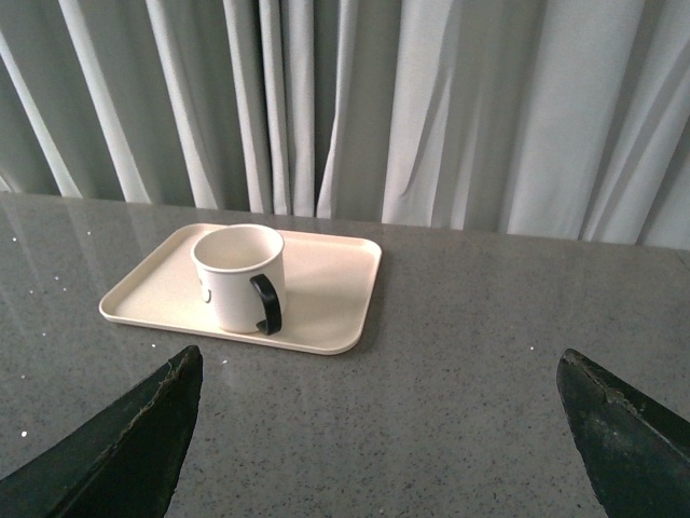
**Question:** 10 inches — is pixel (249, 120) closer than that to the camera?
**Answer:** no

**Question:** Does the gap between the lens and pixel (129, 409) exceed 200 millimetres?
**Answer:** no

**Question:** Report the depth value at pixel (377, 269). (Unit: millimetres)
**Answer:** 562 millimetres

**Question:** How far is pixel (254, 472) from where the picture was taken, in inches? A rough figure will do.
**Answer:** 13 inches

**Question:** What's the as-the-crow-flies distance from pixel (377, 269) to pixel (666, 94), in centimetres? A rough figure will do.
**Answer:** 38 centimetres

